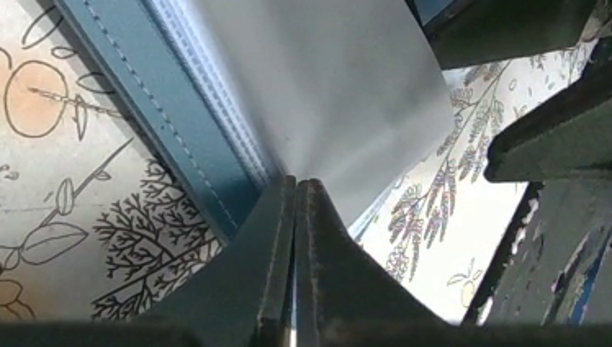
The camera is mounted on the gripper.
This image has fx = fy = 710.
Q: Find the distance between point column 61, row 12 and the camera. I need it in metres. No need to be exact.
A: 0.12 m
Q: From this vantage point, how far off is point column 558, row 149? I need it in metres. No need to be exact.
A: 0.15 m
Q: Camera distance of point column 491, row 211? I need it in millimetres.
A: 239 mm
